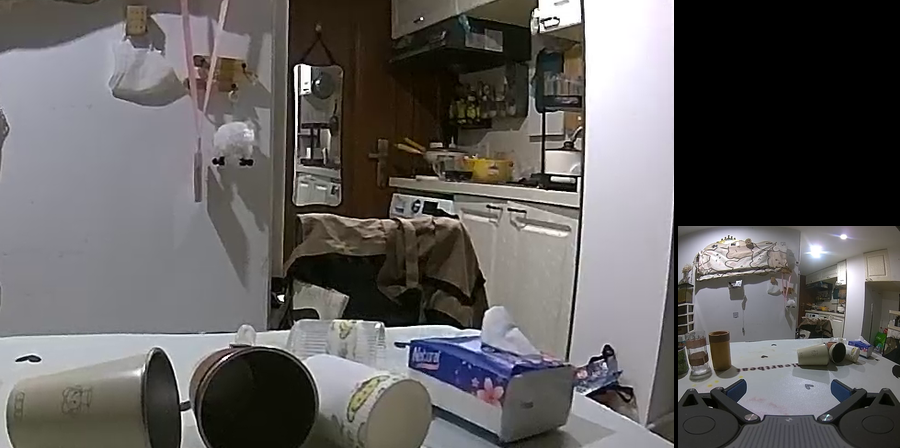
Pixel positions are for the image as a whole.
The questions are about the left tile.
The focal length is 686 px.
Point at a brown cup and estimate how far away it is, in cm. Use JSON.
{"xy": [254, 411], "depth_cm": 43.9}
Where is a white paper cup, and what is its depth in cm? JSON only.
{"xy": [370, 411], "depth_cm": 42.4}
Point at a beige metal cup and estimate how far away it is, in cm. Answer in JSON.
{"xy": [90, 411], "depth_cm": 40.5}
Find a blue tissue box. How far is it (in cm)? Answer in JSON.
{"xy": [495, 389], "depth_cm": 47.3}
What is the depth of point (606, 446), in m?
0.469
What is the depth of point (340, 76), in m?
3.425
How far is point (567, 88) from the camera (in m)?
2.197
